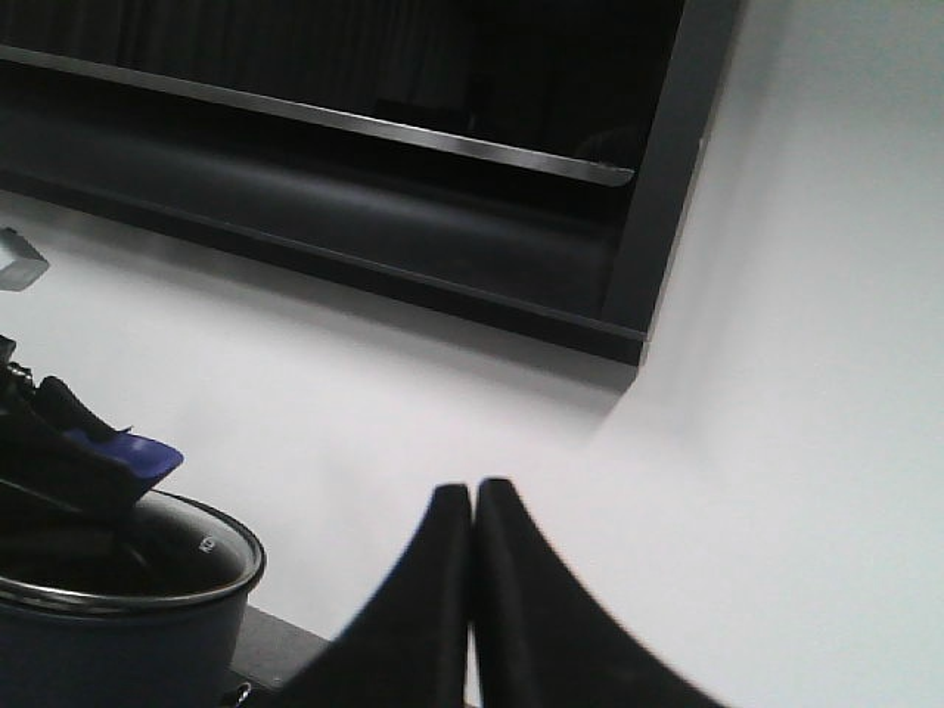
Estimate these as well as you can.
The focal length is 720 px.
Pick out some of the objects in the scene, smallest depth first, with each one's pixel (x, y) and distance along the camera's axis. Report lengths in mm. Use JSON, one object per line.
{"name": "dark gray pot", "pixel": [86, 623], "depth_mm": 310}
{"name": "black wall shelf", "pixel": [565, 261], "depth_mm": 567}

